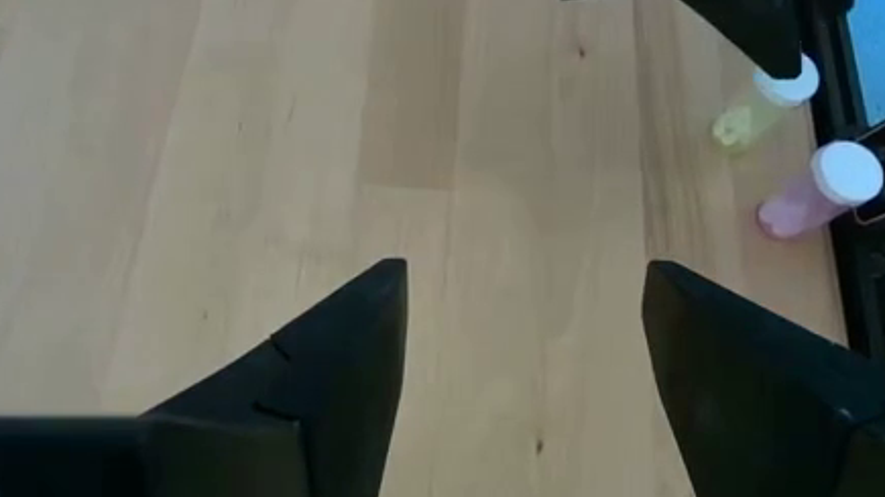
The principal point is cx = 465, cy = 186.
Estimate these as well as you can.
1. Give me the signed offset of the yellowish bottle from the camera along each of the axes x right, y up, z backward, in cm.
(13.2, 3.9, -28.5)
